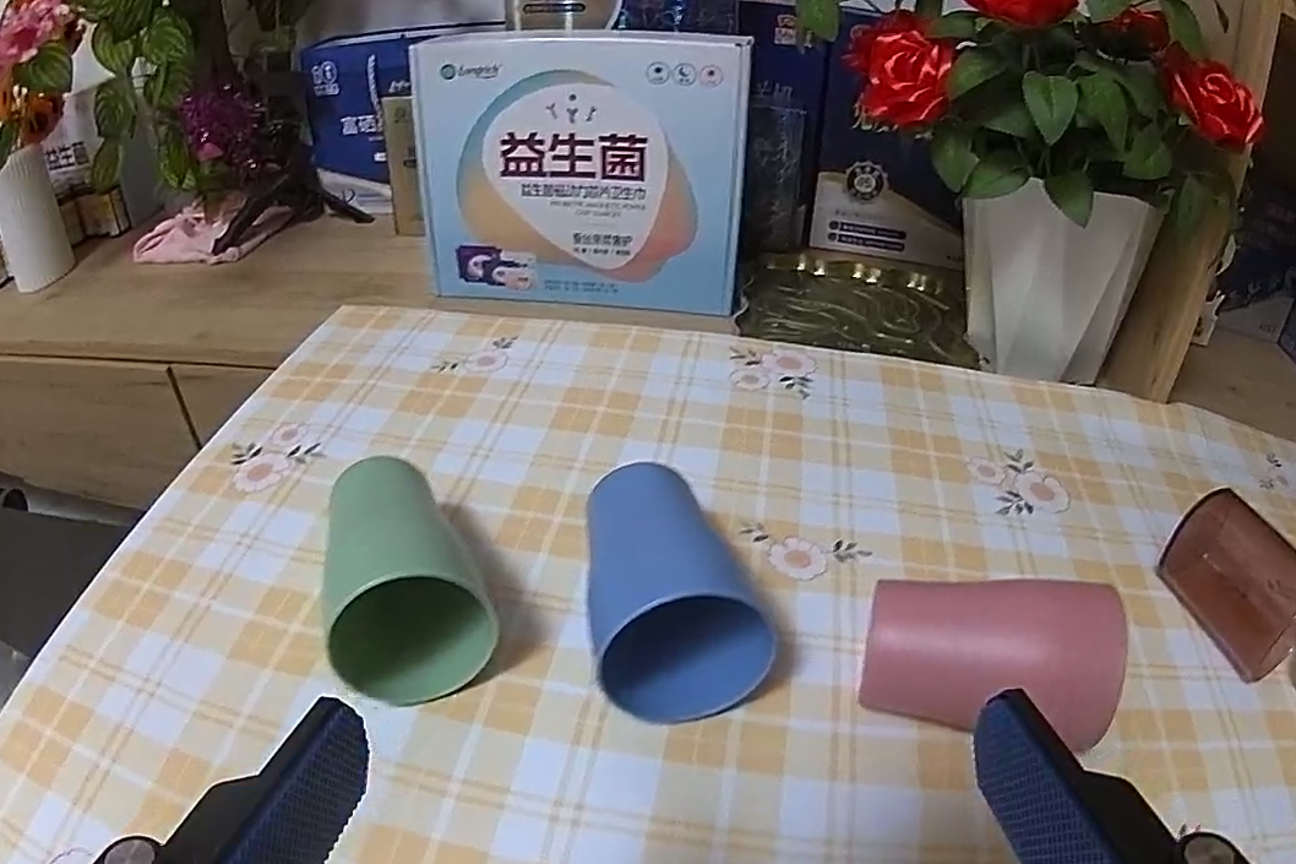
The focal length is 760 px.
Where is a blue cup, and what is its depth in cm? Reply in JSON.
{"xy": [681, 632], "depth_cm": 32.7}
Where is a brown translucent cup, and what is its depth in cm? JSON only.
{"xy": [1232, 566], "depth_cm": 31.1}
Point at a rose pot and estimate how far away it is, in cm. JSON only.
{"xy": [1049, 284], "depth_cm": 49.4}
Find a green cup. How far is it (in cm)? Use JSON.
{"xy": [409, 617], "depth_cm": 32.2}
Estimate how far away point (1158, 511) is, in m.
0.42
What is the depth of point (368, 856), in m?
0.24
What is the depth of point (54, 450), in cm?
72.0
